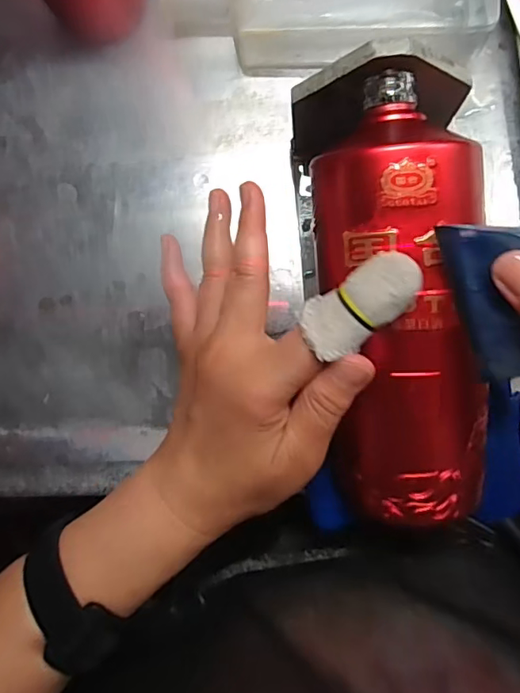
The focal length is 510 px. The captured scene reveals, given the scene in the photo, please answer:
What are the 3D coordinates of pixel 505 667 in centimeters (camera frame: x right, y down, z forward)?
(11.1, 14.1, 26.8)

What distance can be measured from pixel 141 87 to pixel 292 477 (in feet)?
1.024

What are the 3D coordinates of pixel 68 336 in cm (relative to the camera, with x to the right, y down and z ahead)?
(-14.3, -1.0, 38.0)

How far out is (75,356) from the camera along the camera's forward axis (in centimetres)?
38.1

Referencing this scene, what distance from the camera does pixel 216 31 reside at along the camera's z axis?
360mm

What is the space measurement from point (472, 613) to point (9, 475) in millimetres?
304

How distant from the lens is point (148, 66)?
375mm

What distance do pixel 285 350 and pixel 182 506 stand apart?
0.094 meters

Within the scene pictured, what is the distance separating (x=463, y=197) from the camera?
239mm

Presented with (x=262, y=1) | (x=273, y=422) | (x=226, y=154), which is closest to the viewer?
(x=273, y=422)

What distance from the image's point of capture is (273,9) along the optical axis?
0.316 metres

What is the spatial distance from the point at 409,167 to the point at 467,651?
0.752 ft

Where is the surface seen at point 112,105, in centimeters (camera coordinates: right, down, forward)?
(-11.8, -19.4, 38.0)

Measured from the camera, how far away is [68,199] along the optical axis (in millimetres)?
380

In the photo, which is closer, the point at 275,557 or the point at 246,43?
the point at 246,43

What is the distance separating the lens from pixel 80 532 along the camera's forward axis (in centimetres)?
28.5

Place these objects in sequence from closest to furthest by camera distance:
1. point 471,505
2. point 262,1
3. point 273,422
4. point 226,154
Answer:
point 273,422 < point 471,505 < point 262,1 < point 226,154

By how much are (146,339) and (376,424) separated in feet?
0.596

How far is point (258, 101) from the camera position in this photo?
36.7 cm

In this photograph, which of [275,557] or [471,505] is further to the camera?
[275,557]

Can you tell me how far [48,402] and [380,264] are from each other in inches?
10.77

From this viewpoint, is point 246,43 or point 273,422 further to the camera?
point 246,43

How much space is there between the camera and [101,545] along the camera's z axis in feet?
0.910
